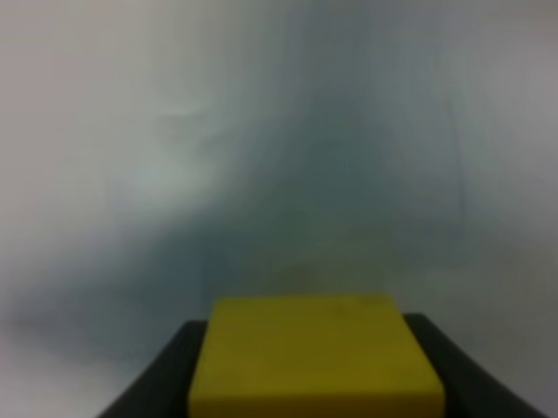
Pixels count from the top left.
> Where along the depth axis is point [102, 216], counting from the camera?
12.5 centimeters
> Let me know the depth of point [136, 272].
12.7 centimeters
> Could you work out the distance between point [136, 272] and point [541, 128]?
9.9 centimeters
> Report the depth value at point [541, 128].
12.2 centimeters
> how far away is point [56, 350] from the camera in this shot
13.1 centimeters
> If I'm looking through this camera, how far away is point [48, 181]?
12.2 centimeters
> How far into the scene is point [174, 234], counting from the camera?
12.6 centimeters
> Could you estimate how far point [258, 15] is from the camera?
11.6 centimeters
